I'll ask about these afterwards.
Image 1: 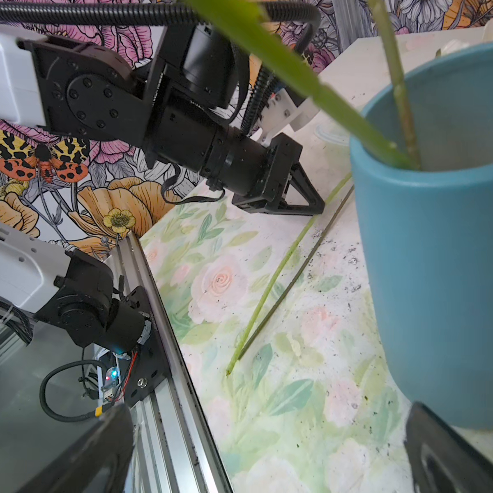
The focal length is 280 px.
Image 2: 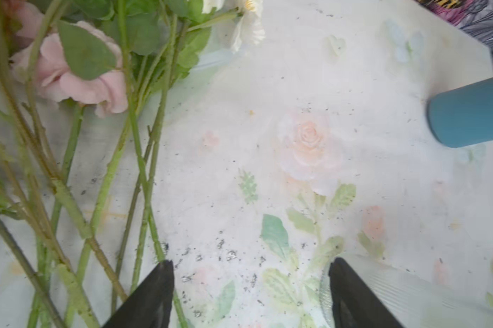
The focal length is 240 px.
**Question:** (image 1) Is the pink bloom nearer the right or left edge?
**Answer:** right

